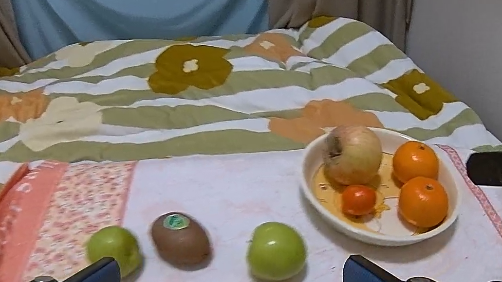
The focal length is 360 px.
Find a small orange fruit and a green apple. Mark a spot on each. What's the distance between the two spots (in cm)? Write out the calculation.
Small orange fruit: pixel (422, 205), depth ≈ 34.5 cm
Green apple: pixel (276, 249), depth ≈ 31.5 cm
Gap across the image ≈ 16.5 cm
Depth gap = 34.5 - 31.5 = 3.0 cm
Straight-line distance = sqrt(gap across the image^2 + depth gap^2) = sqrt(16.5^2 + 3.0^2) = 16.8 cm
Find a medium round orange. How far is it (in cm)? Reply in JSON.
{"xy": [414, 159], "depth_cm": 39.3}
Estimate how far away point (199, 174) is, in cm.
46.6
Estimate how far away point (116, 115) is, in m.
0.910
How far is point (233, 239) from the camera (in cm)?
38.0
